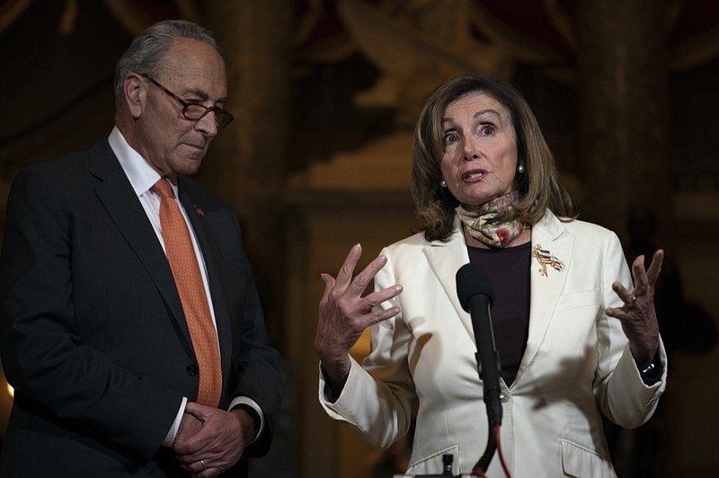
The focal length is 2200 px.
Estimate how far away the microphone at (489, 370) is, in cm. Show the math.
Edge pixels: (467, 263), (485, 473)
Actual span across the view ~ 39.0 cm
Span in pixels = sqrt((485 - 467)**2 + (473 - 263)**2) = 211 px
Depth = focal length * actual span / span in pixels = 2200 * 39.0 / 211 = 406.6 cm
